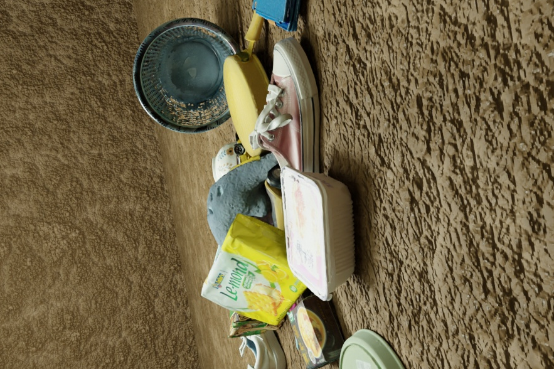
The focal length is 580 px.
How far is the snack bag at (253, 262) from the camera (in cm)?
99.5
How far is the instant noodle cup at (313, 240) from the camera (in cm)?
81.3
